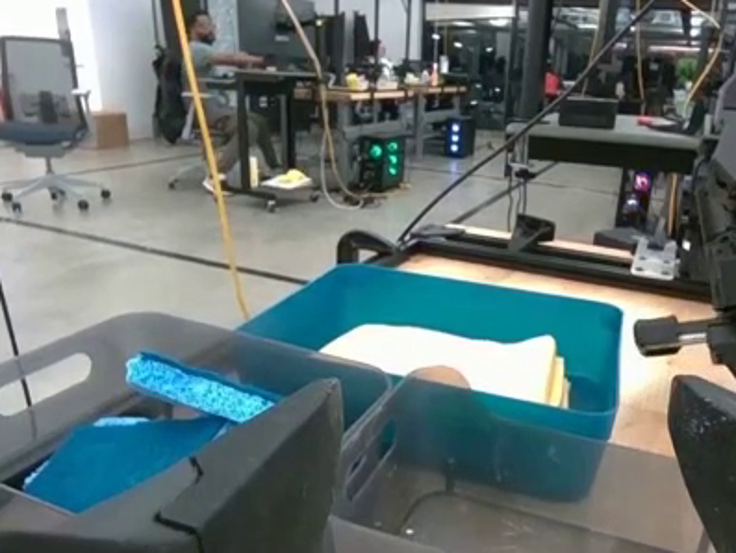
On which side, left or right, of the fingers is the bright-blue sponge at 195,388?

The bright-blue sponge at 195,388? left.

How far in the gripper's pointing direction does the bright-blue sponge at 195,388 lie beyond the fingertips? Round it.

Close to 17 cm.

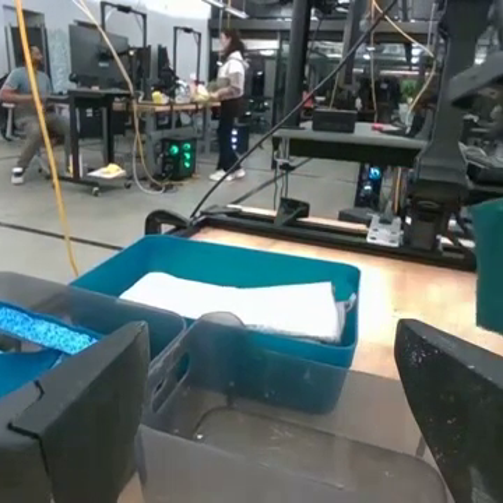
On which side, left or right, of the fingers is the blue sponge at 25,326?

The blue sponge at 25,326? left.

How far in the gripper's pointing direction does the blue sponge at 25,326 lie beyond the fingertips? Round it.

Close to 16 cm.

